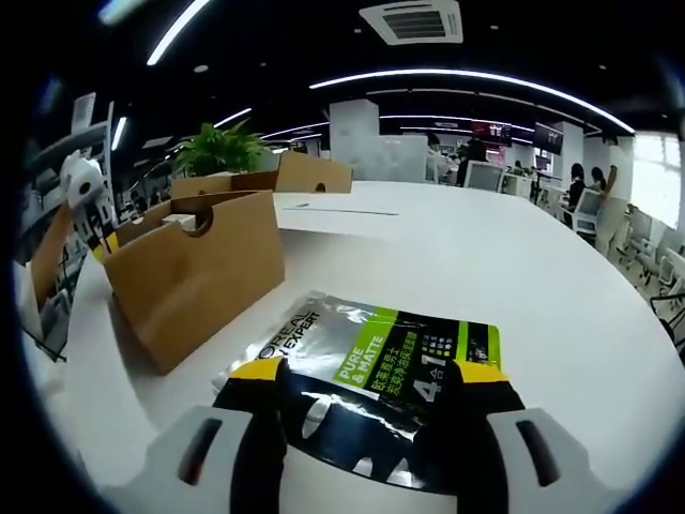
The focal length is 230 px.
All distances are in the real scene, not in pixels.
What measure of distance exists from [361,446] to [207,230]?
0.159 metres

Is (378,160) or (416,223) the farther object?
(378,160)

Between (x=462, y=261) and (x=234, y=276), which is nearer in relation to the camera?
(x=234, y=276)

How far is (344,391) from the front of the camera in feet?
0.321

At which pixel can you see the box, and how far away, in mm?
(198, 277), 129 mm

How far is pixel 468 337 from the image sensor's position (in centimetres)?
12.8

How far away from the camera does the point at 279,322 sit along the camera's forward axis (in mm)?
160

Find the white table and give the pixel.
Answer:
(514,257)

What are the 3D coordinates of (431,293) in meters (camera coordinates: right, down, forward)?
(0.063, 0.028, 0.193)

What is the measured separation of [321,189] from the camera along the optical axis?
250 millimetres

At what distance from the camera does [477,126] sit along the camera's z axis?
251.6 cm

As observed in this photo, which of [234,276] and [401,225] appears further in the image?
[401,225]

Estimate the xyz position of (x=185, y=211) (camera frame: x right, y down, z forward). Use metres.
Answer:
(-0.278, -0.080, 0.271)

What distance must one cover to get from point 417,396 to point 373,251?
203 mm

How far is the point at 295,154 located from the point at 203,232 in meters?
0.114

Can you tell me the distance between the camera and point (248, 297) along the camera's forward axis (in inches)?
7.05

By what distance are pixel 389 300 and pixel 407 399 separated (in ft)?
0.330

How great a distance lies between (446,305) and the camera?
0.579 ft

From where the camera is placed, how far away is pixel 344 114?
480.3 centimetres

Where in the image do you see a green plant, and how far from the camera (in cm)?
(219, 150), 62.3 cm
